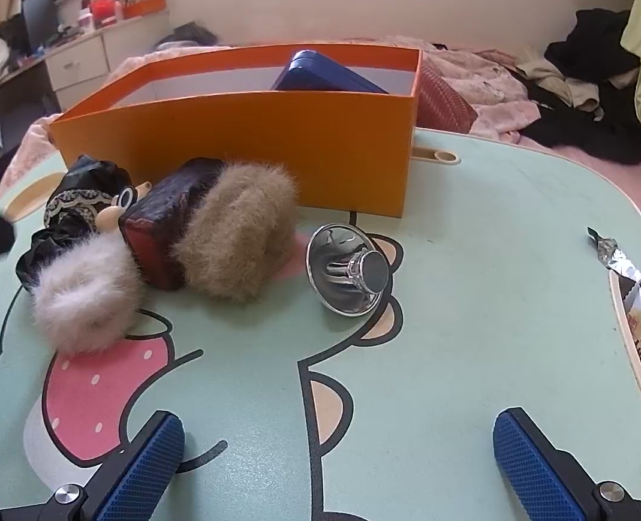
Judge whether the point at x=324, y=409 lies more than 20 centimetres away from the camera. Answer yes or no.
no
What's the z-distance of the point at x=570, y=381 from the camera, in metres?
About 0.112 metres from the camera.
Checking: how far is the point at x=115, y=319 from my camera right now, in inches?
5.1 inches or so.
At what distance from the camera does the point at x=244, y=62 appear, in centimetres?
I'd estimate 26.5 centimetres.
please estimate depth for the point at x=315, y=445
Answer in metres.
0.105 metres from the camera.
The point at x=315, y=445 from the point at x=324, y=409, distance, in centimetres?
I get 1.3 centimetres.
